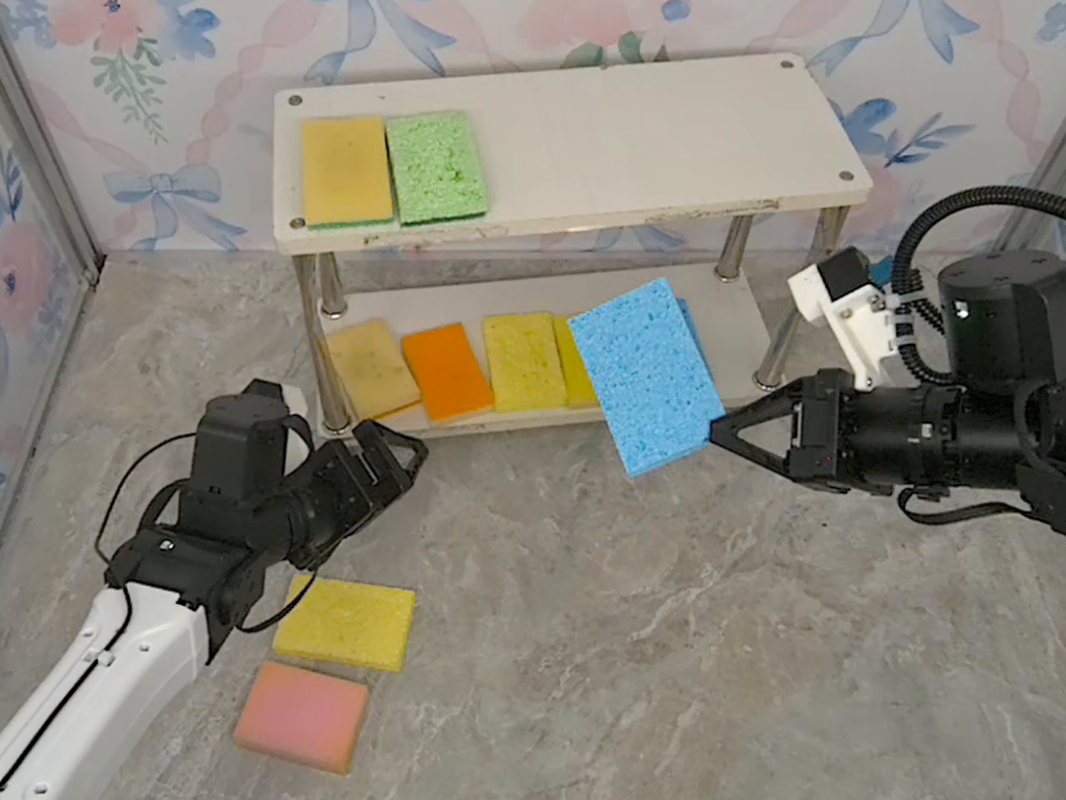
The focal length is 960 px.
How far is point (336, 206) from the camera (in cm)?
76.5
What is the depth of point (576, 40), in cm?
104.1
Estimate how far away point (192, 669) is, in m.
0.567
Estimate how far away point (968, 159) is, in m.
1.149
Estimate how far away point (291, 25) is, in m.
1.019
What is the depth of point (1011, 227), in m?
1.215
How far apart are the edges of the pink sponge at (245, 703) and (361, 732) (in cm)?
11.1
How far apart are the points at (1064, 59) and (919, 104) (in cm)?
14.9
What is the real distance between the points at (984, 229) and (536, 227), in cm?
75.9
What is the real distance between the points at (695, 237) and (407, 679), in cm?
66.3
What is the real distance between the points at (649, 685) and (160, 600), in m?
0.497
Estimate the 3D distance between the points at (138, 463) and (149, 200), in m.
0.596
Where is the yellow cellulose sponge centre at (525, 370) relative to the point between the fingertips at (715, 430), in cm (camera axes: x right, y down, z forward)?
-11.2, -3.5, 38.2
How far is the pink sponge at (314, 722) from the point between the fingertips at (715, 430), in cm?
46.5
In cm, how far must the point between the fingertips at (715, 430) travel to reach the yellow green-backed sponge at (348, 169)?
36.9
